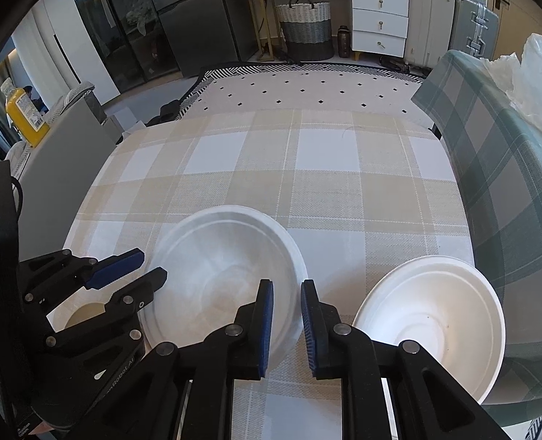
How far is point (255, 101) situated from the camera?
111.2 centimetres

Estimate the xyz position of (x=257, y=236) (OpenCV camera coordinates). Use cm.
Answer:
(-1.1, 1.3, 17.4)

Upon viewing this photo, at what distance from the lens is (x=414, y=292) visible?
0.150m

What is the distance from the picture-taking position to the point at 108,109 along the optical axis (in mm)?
1924

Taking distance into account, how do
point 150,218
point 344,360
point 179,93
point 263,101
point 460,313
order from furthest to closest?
point 179,93, point 263,101, point 150,218, point 460,313, point 344,360

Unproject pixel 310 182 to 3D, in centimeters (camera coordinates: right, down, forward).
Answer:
(4.6, -4.3, 25.5)

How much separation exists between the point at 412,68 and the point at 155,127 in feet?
5.786

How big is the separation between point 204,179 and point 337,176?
0.171 meters

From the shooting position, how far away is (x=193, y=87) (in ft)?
4.679

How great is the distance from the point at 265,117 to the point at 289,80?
111.6cm

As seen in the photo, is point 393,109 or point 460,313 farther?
point 393,109

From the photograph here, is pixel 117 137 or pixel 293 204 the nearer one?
pixel 293 204

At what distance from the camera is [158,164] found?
33.6 cm

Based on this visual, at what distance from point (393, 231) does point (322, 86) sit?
1.197 m

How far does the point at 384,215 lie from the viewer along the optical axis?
217 millimetres

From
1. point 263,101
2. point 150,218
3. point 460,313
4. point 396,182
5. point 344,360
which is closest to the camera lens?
point 344,360

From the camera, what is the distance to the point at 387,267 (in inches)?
7.45

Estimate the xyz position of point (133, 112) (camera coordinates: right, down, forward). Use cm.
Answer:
(-125.7, -98.6, 159.8)

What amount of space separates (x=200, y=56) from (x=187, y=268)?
1.929 m

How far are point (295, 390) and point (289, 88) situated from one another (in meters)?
1.332

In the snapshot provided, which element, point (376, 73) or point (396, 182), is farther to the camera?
point (376, 73)

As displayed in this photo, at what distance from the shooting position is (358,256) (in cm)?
20.1

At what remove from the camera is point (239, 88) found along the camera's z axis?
1237 millimetres
